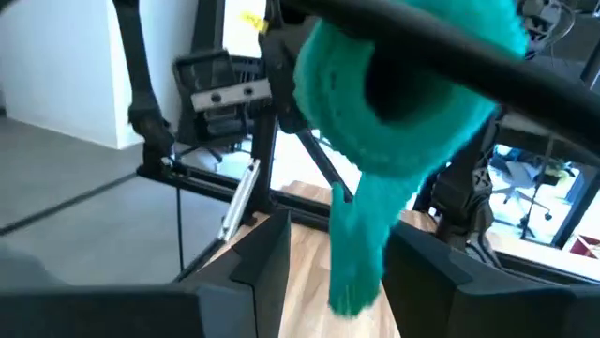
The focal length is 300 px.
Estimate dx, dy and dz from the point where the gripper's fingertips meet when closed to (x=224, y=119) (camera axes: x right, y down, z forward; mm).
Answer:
(-62, -51, 85)

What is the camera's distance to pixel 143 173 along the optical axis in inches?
25.26

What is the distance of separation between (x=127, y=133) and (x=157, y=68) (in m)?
0.601

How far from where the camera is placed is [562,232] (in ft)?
6.860

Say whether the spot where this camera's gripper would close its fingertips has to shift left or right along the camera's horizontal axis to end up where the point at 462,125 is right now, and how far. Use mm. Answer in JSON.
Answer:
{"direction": "right", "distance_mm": 21}

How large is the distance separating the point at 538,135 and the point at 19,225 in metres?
2.146

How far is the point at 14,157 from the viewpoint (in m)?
2.089

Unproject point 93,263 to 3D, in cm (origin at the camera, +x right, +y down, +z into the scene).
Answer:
(-95.4, 41.8, 134.9)

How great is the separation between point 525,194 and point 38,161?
148.10 inches

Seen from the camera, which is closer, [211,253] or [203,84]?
[203,84]

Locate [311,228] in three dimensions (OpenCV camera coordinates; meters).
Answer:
(0.011, 0.109, 0.564)

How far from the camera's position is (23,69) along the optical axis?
7.866 ft

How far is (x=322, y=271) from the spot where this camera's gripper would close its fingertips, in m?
0.378

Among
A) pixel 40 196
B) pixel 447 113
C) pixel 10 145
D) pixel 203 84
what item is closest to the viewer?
pixel 447 113

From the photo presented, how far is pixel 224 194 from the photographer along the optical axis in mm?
607

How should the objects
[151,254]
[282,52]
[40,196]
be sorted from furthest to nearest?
[40,196] → [151,254] → [282,52]

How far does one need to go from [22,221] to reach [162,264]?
2.611 ft

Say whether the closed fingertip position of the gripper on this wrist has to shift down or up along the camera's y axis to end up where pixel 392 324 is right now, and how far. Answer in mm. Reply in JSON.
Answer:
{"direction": "down", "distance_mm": 181}

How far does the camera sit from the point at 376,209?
7.5cm

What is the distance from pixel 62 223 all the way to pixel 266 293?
1958mm

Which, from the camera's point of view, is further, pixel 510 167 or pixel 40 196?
pixel 510 167

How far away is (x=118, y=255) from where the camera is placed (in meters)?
1.414

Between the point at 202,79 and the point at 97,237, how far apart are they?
5.550 feet

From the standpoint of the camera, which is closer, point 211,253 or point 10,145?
point 211,253

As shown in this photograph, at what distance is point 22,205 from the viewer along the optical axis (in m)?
1.640

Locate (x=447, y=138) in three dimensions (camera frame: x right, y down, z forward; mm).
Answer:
(29, -6, 61)

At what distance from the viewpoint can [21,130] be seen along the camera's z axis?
8.293 ft
